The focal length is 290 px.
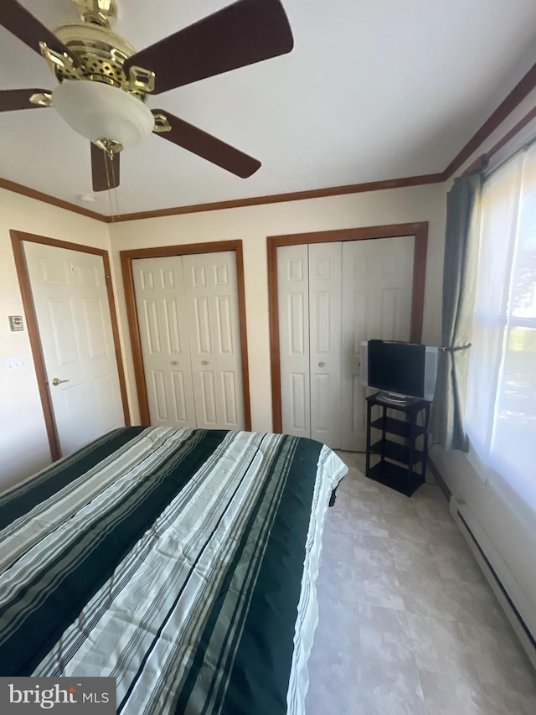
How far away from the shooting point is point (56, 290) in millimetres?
2377

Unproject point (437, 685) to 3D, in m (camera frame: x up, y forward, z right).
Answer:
(-1.22, 1.09, 0.63)

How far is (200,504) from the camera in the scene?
124 cm

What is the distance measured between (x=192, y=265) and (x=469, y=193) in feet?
7.23

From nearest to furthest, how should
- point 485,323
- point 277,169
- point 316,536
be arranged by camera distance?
1. point 316,536
2. point 485,323
3. point 277,169

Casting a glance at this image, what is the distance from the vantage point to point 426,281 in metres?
2.34

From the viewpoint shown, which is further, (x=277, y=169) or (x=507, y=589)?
(x=277, y=169)

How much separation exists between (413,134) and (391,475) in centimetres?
230

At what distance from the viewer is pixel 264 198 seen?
98.2 inches

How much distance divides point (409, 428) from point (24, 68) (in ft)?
8.90

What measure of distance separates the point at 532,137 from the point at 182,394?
10.0 feet

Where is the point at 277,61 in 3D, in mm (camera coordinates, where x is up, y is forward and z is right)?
(1114, 1102, 36)

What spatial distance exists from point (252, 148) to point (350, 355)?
1734mm

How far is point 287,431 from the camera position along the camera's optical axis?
2910mm

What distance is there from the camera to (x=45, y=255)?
2281 mm

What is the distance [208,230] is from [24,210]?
135 centimetres

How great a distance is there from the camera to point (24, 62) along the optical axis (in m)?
1.06

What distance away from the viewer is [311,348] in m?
2.71

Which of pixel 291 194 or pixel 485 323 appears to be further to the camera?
pixel 291 194

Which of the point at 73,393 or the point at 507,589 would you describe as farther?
the point at 73,393

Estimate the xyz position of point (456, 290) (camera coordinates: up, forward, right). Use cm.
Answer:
(38, 166, 107)

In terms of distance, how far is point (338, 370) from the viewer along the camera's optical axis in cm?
269

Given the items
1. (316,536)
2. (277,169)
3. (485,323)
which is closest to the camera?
(316,536)
